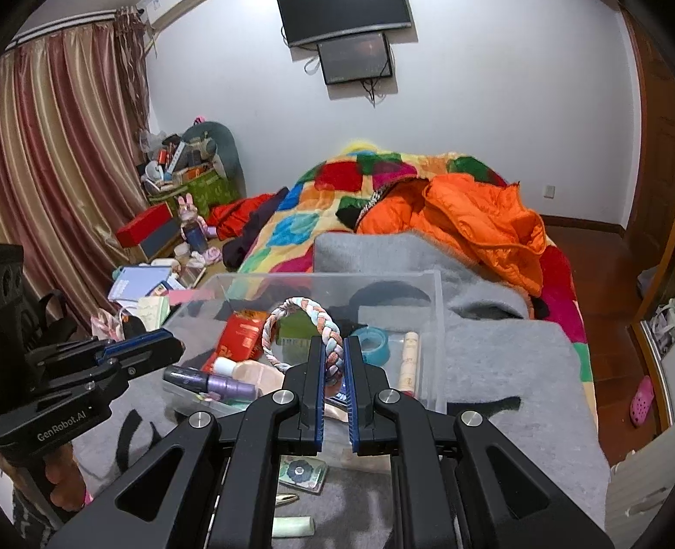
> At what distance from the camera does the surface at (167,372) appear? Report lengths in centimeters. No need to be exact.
approx. 19 cm
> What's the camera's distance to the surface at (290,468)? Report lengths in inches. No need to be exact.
approx. 6 in
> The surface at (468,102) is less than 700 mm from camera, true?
nope
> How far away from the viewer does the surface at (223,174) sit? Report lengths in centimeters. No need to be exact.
approx. 164 cm
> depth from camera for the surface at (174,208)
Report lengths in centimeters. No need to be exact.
approx. 116 cm
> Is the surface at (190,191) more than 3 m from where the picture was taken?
nope
